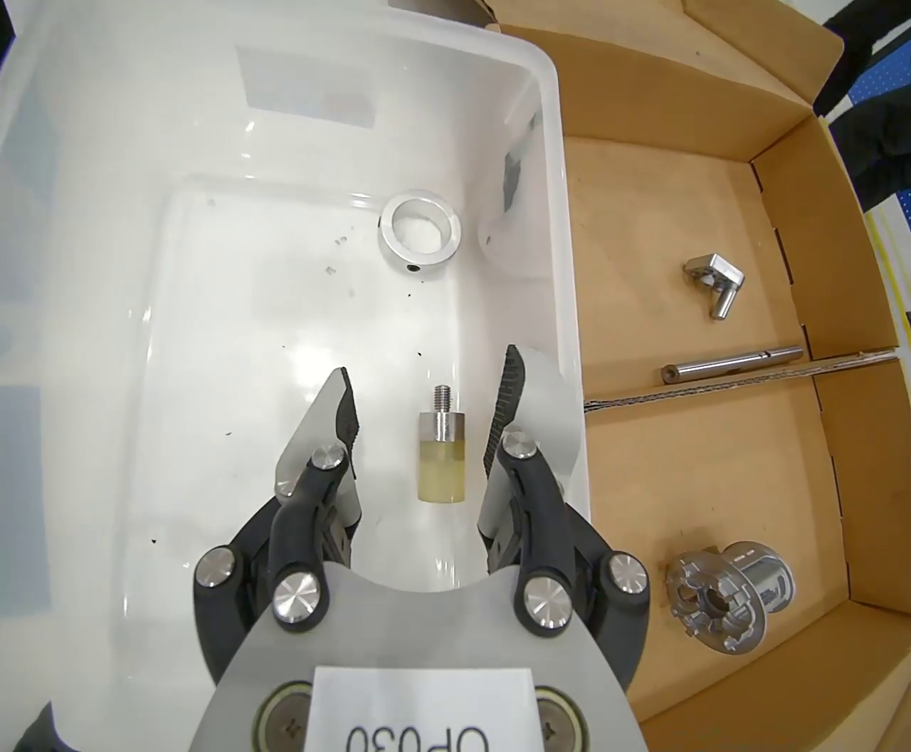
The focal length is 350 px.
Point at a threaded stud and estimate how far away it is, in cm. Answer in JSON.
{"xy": [442, 456], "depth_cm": 17.3}
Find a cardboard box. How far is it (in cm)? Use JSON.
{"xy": [713, 464], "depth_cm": 24.2}
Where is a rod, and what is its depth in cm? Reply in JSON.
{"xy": [732, 362], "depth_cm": 24.6}
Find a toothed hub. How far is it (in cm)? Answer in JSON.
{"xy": [732, 595], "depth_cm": 17.5}
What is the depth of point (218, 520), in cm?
16.4
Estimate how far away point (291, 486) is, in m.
0.082
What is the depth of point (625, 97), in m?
0.228
